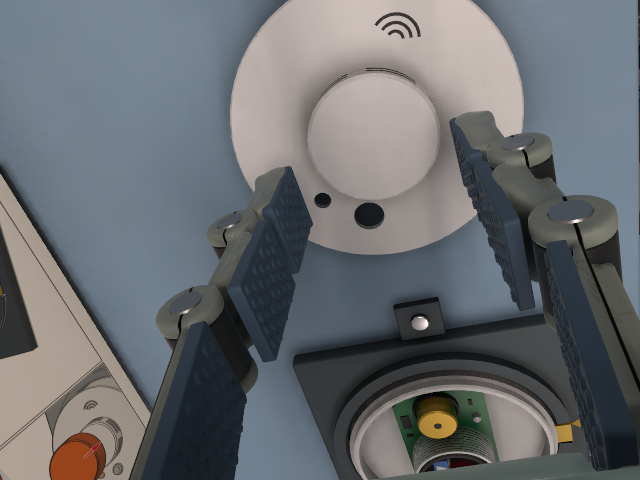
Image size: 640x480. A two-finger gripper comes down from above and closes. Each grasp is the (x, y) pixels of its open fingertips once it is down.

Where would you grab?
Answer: [[285, 136], [467, 129]]

